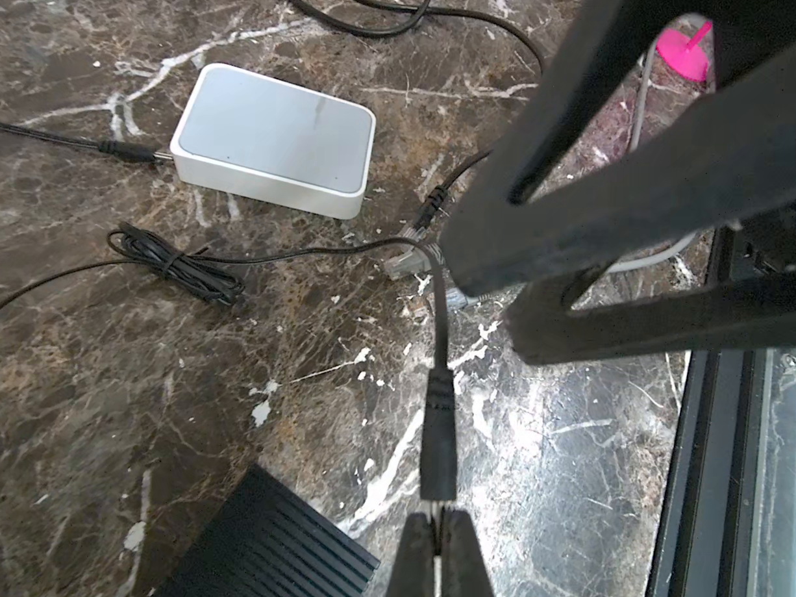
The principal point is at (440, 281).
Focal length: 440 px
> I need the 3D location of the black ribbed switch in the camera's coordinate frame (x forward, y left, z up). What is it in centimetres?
(16.4, 6.7, -10.5)
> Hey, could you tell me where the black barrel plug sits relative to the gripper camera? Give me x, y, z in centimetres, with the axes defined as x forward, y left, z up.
(9.6, 0.0, -3.1)
